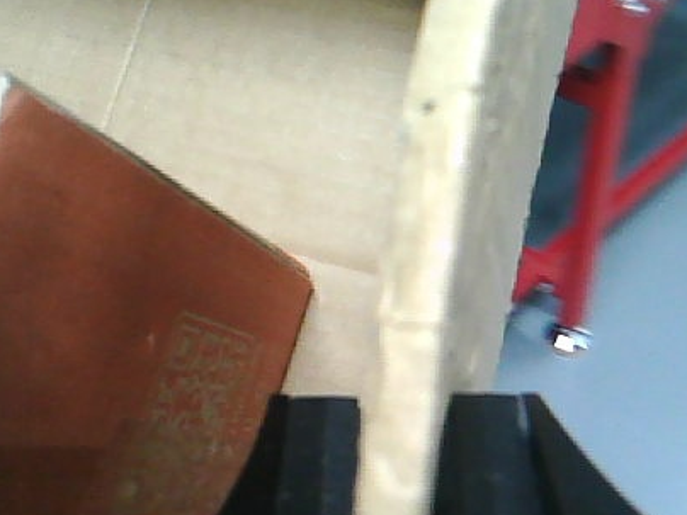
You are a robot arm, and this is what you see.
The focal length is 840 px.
- From where this photo was taken, how far away is point (327, 352)?
- 28.9cm.
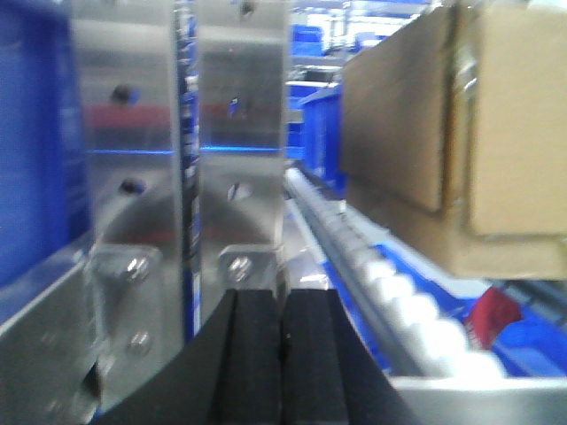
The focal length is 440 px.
- From where this photo was taken, how far away is point (487, 14)?
- 28.2cm.
